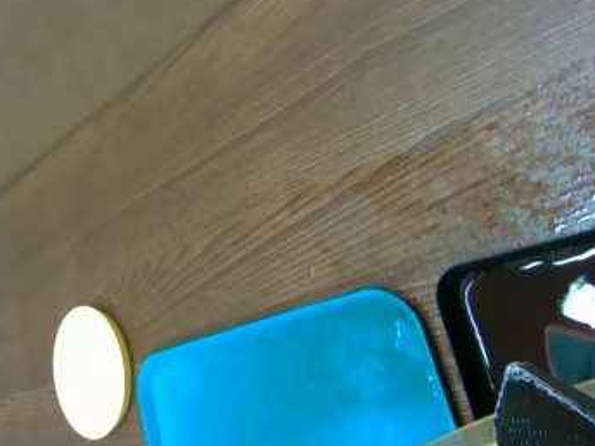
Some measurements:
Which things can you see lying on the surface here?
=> A blue tray, a black tray and a pale round disc
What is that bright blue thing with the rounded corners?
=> It looks like a shallow plastic tray.
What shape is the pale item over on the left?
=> Round, like a disc
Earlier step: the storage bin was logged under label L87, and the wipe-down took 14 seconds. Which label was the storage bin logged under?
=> L87
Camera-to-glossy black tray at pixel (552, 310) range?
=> 44.7cm
